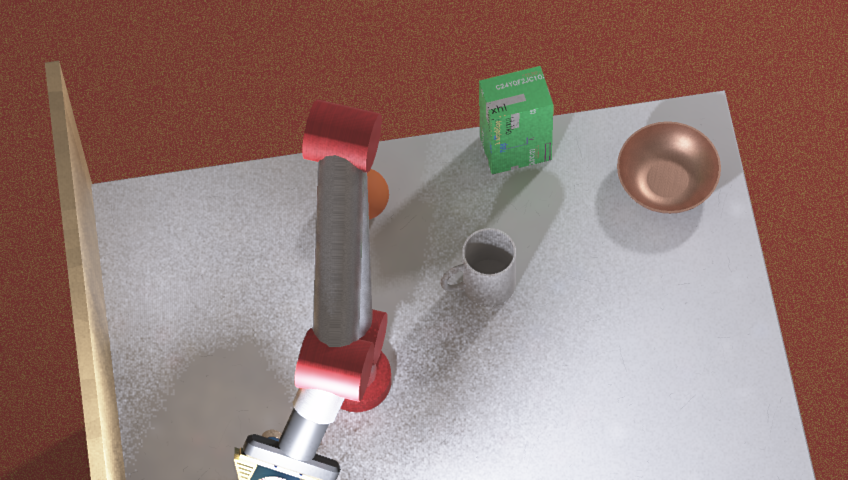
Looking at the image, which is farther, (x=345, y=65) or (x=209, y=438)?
(x=345, y=65)

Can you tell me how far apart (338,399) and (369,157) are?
0.989 ft

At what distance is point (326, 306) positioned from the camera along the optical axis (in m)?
3.560

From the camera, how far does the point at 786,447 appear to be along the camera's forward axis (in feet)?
13.397

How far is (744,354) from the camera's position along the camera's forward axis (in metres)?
4.150

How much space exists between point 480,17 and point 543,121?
1173mm

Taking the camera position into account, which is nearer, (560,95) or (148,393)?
(148,393)

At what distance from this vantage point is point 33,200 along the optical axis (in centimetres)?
518.4

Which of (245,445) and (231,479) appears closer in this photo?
(245,445)

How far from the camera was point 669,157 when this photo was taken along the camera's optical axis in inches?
168.99

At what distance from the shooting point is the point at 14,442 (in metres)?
4.973

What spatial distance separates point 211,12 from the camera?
5.353 metres

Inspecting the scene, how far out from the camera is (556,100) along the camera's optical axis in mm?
5252

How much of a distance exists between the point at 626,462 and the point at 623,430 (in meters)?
0.049

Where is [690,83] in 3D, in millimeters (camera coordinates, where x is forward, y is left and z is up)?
(5261, -483, 283)

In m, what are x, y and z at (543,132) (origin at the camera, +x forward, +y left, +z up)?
(4.217, -0.173, 0.156)

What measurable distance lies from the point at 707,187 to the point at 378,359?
554mm
